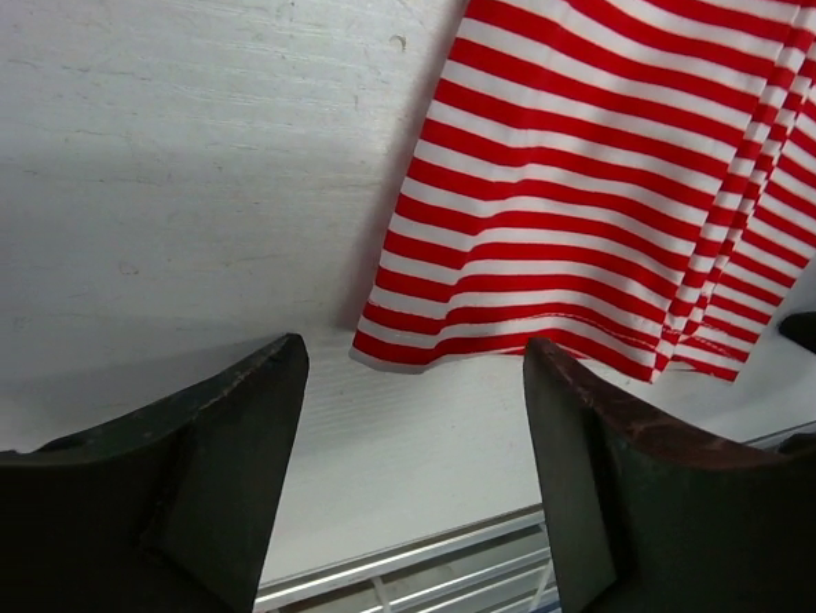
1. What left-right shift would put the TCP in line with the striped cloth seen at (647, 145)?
That's 6.4 cm to the right.
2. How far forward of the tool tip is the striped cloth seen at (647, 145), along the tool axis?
Estimated 4.2 cm.
